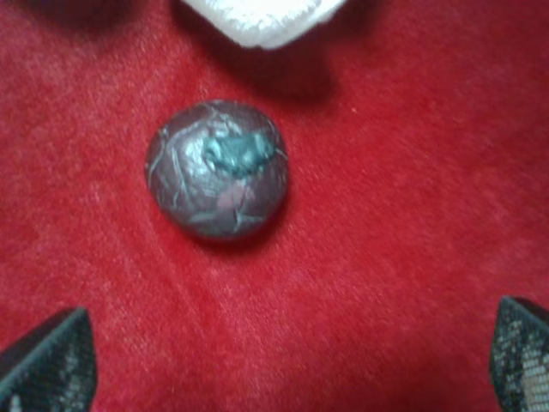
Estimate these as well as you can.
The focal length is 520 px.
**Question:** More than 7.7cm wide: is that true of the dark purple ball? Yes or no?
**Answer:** No.

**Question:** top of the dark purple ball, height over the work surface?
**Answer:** The top of the dark purple ball is 4.8cm above the work surface.

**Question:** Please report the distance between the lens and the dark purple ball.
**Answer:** The image puts the dark purple ball at a depth of 19.8cm.

